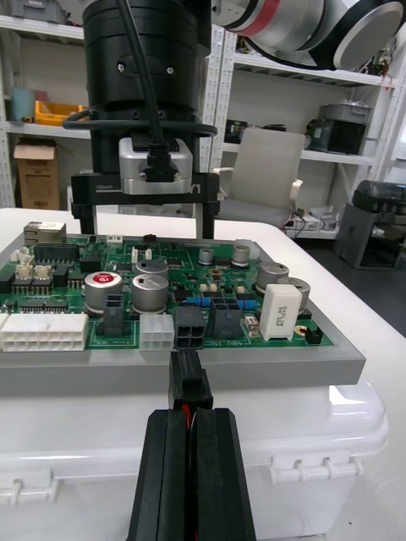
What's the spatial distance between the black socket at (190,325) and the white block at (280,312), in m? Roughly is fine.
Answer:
0.04
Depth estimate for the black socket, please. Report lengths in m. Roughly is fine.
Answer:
0.13
